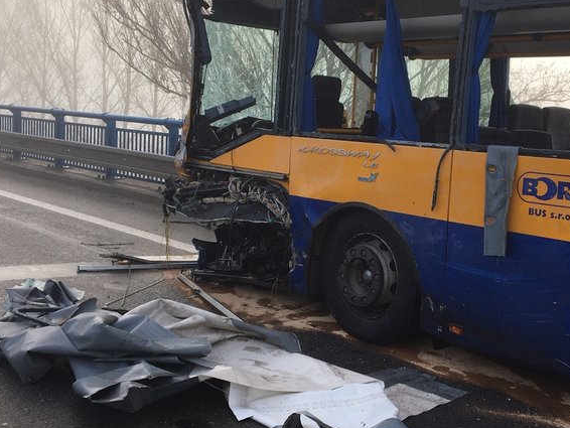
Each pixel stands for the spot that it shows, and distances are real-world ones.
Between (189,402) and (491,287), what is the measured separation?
1878 millimetres

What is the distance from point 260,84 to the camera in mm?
6095

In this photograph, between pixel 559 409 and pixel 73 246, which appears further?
pixel 73 246

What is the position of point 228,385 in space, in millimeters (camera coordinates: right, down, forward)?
(-322, 981, 4096)

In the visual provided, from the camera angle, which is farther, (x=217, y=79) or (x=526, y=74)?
(x=217, y=79)

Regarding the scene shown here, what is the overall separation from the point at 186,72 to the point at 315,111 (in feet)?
48.5

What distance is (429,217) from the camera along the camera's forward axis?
4.50 m

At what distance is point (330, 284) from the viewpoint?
5.36 m

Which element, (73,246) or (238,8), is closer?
(238,8)

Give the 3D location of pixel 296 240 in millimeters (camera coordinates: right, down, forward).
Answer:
(96, 208, 5615)

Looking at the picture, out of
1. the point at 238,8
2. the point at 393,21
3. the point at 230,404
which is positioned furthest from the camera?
the point at 238,8

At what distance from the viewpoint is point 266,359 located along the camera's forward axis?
4.47 m

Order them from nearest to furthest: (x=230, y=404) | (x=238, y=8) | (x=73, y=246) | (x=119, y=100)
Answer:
(x=230, y=404), (x=238, y=8), (x=73, y=246), (x=119, y=100)

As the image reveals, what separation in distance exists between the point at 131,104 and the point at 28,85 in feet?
30.1

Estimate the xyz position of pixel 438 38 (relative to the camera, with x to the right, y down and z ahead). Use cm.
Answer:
(119, -135, 542)

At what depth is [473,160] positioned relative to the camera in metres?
4.24

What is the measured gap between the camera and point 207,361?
428 cm

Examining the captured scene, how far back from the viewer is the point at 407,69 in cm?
497

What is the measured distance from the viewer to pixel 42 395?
405cm

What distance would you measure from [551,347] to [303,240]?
219 centimetres

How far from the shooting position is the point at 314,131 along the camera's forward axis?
5431 mm

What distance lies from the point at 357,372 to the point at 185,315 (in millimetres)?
1262

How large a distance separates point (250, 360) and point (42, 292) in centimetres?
181
